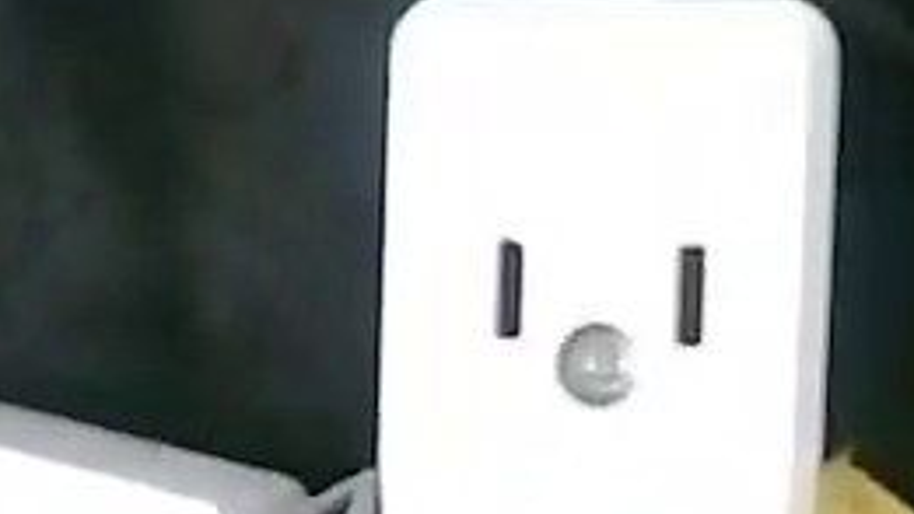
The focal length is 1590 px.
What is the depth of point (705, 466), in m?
0.107
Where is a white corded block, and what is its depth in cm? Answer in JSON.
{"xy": [611, 159], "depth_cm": 10.7}
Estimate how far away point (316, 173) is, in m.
0.131
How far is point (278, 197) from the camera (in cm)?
13.1
